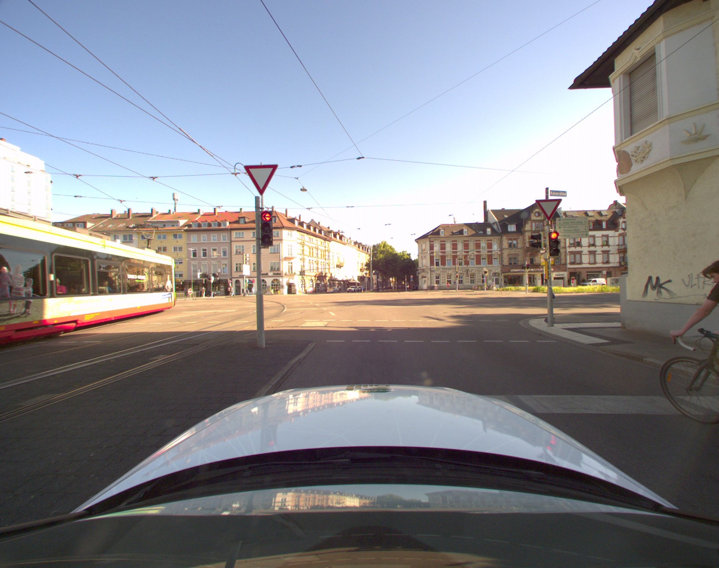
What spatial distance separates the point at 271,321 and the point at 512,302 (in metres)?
15.9

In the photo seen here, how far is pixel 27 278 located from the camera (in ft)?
22.4

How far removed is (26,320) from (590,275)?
7542 cm

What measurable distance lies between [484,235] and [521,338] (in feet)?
181

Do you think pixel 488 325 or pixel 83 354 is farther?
pixel 488 325

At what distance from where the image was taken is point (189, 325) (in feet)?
33.3

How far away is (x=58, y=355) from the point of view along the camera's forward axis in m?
5.83

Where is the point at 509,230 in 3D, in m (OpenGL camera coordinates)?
(30.78, 10.89, -57.28)

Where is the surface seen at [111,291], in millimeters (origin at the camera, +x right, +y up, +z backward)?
(-10027, -362, -10655)

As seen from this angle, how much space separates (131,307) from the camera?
11595 millimetres

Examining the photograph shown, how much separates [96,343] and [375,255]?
6301 cm

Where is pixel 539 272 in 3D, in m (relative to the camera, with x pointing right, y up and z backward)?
(36.62, 2.06, -56.46)

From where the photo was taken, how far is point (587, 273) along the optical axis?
187ft

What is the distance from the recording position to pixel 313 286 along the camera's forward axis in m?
67.4

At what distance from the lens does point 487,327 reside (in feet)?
29.9

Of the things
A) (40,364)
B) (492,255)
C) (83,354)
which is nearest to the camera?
(40,364)

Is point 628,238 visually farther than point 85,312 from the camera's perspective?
No

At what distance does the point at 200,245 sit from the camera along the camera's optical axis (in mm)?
58403

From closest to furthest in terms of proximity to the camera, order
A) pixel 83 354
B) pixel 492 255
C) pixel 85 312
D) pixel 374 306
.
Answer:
pixel 83 354 → pixel 85 312 → pixel 374 306 → pixel 492 255

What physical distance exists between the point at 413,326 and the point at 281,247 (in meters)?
53.4

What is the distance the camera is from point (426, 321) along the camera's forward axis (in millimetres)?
10575

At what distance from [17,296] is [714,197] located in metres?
15.9

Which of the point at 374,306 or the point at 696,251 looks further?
the point at 374,306
